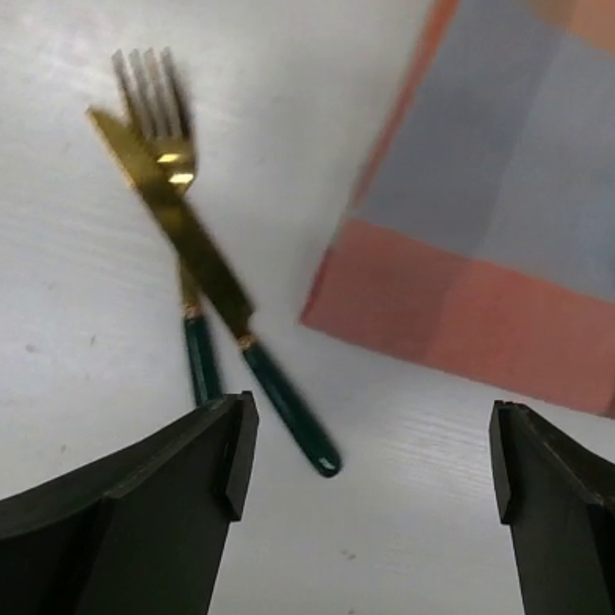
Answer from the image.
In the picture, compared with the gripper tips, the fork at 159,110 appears higher.
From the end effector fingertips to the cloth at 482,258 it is 6.1 inches.
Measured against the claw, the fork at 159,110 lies left.
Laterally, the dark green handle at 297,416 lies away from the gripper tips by 1.6 inches to the left.
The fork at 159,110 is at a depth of 9.8 inches.
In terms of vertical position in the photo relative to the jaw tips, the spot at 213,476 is further down.
